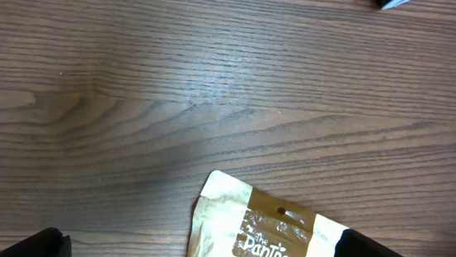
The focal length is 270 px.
Taken left-right from the claw, the packet at pixel (262,244) is located 6cm right.
